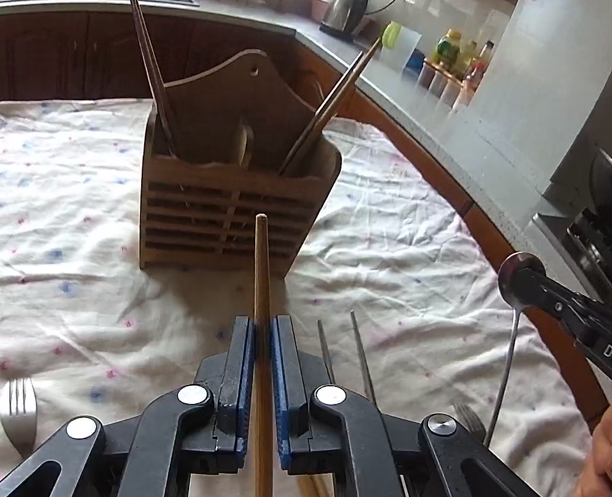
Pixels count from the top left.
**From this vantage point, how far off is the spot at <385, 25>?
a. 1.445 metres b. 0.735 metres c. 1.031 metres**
a

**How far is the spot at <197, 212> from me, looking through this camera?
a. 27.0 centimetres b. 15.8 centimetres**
a

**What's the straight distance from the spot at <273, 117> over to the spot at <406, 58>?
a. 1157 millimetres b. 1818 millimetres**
a

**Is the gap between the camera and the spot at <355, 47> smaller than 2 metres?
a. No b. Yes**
b

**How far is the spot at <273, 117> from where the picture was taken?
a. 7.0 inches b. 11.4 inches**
b

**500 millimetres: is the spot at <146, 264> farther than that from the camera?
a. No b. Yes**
a

